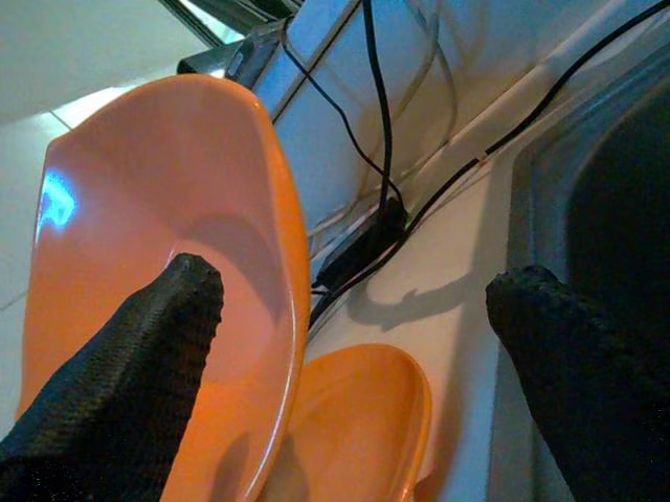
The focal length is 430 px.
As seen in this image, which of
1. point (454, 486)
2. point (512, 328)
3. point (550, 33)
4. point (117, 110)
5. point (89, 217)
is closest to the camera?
point (512, 328)

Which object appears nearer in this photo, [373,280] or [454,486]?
[454,486]

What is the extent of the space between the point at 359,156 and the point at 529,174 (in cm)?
21.4

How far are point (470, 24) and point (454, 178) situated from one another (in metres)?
0.14

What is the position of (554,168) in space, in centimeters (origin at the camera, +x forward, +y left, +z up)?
(26.7, -14.3, 4.9)

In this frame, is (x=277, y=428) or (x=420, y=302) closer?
(x=277, y=428)

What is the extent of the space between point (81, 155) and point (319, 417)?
20.4cm

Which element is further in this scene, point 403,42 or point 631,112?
point 403,42

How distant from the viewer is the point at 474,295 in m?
0.24

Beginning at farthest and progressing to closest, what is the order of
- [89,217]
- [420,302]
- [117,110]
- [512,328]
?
[420,302]
[89,217]
[117,110]
[512,328]

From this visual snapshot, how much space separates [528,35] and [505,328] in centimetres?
34.2

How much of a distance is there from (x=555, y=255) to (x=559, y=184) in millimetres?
58

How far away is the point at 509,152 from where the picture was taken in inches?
13.93

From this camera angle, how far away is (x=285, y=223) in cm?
12.8

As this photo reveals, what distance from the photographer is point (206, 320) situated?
87 mm

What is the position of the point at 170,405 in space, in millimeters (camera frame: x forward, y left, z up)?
(71, 28, -28)

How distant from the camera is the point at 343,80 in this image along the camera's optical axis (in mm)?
422

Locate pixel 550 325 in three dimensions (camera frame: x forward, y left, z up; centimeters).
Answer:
(7.7, -4.1, -1.5)

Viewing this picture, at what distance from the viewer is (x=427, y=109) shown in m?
0.41

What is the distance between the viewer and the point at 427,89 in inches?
15.80

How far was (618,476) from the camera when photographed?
0.06m

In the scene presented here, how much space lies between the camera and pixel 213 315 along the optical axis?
0.299ft

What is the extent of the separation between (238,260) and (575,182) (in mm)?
202
